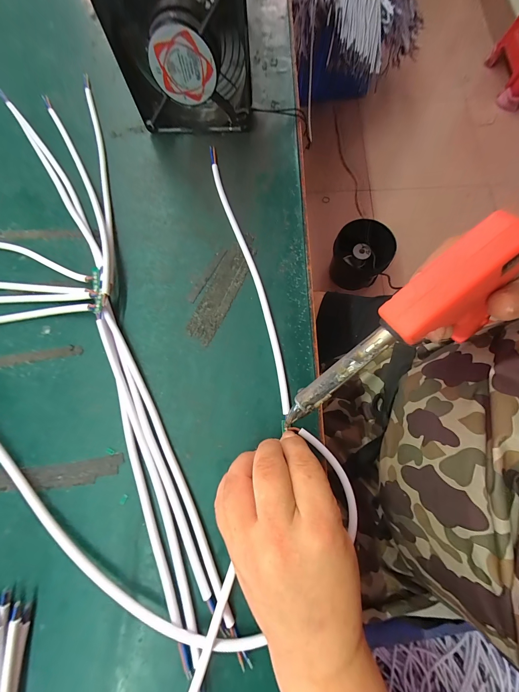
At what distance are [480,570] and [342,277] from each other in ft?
3.12

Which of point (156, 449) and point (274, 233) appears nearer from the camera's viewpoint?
point (156, 449)

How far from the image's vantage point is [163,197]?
0.30 m

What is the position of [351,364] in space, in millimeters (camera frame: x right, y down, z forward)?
(61, 12, 183)

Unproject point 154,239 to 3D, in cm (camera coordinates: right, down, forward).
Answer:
(-10.9, -11.1, 28.5)

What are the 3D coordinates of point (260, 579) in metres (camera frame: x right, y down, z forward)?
(0.001, 0.131, 0.154)

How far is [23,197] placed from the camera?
30.7 cm

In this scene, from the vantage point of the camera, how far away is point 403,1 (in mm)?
902

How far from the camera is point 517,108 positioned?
121.5 cm

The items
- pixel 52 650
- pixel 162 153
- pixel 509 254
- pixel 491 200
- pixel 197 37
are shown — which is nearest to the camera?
pixel 509 254

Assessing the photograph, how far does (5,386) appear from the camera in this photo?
25.4cm

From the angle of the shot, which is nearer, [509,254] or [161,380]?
[509,254]

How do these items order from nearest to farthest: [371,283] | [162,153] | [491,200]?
[162,153] → [371,283] → [491,200]

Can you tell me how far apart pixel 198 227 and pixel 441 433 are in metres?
0.30

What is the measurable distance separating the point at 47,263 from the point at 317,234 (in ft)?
4.06

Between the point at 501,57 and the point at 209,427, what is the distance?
6.710 feet

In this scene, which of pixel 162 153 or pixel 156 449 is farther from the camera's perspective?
pixel 162 153

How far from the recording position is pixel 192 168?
1.012ft

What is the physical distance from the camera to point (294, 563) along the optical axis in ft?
0.49

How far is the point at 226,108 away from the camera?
29.2 cm

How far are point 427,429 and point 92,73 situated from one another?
569 millimetres

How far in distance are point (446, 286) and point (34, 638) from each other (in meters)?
0.37

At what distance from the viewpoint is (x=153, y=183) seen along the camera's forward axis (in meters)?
0.30
